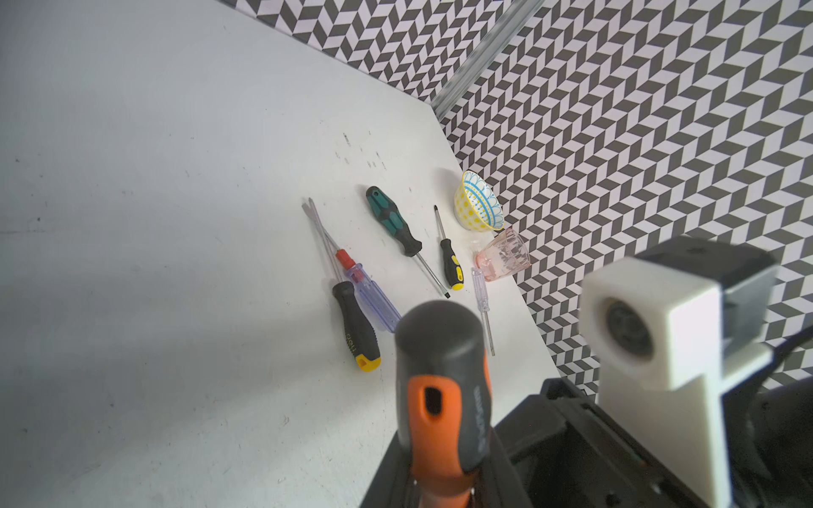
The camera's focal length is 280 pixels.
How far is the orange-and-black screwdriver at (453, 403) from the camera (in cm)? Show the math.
True size ≈ 2.5 cm
Opposite edges: (397, 405), (491, 402)
Size in the image = √((491 - 397)² + (405 - 402)²) = 94 px
Distance from the camera = focal length · true size / size in the image = 280 · 2.5 / 94 = 7.4 cm
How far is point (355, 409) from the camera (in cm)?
27.1
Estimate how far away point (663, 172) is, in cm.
52.0
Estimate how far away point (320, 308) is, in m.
0.288
